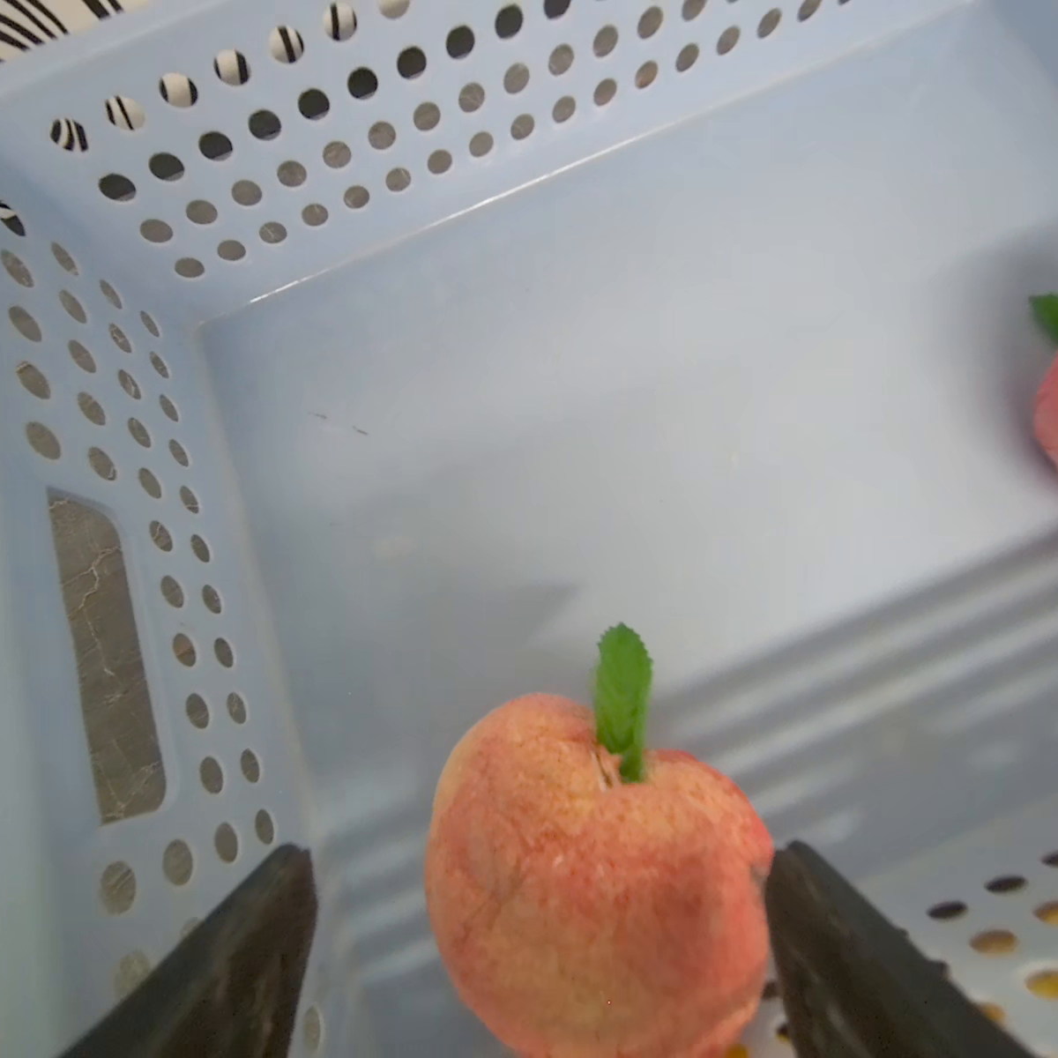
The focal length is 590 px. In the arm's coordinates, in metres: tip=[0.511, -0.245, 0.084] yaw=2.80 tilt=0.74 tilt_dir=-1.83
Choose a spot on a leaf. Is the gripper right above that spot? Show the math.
Leaf: pixel (616, 740)
Going straight down, the gripper lands at: (545, 845)
Offset right in the image ≈ 0.014 m
Offset up in the image ≈ 0.018 m
Image right, in the arm's axes = (cos(yaw), sin(yaw)) = (cos(2.80), sin(2.80)) = (-0.942, 0.335)
Image up, in the arm's axes = (-sin(yaw), cos(yaw)) = (-0.335, -0.942)
Move = offset right × image right + offset up × image up = 0.014 × (-0.942, 0.335) + 0.018 × (-0.335, -0.942) = (-0.019, -0.012) m
New position = tip + move = (0.511, -0.245) + (-0.019, -0.012) = (0.492, -0.257) m
Length of the move = √((-0.019)² + (-0.012)²) = 0.022 m
Lined up (within 0.02 m)? 0.022 ≥ 0.02, so no
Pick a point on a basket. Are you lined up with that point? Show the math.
Basket: pixel (528, 314)
Going straight down, the gripper lands at: (545, 845)
Offset right in the image ≈ -0.009 m
Offset up in the image ≈ 0.144 m
Image right, in the arm's axes = (cos(yaw), sin(yaw)) = (cos(2.80), sin(2.80)) = (-0.942, 0.335)
Image up, in the arm's axes = (-sin(yaw), cos(yaw)) = (-0.335, -0.942)
Move = offset right × image right + offset up × image up = -0.009 × (-0.942, 0.335) + 0.144 × (-0.335, -0.942) = (-0.040, -0.139) m
New position = tip + move = (0.511, -0.245) + (-0.040, -0.139) = (0.471, -0.384) m
Length of the move = √((-0.040)² + (-0.139)²) = 0.145 m
Lined up (within 0.02 m)? 0.145 ≥ 0.02, so no
